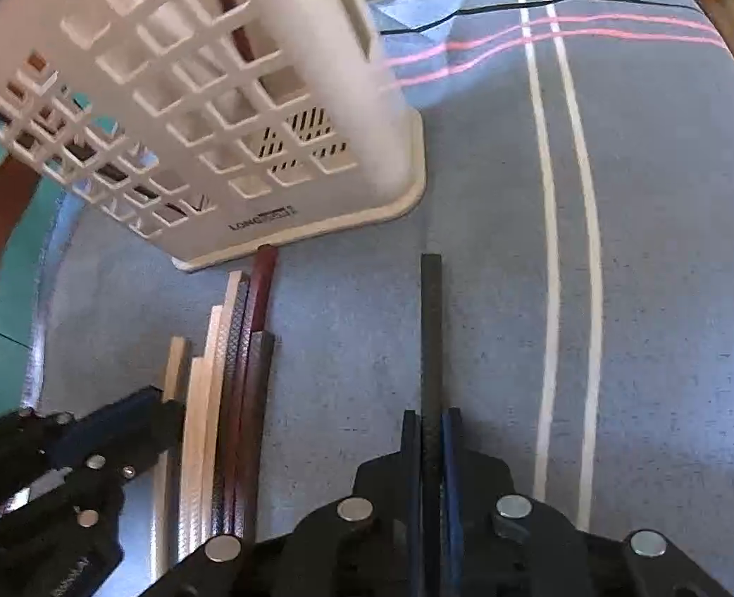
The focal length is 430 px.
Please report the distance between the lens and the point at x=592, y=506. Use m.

Estimated at 0.102m.

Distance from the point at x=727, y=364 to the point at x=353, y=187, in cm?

About 14.7cm, straight-line.

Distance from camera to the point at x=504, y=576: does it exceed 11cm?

No

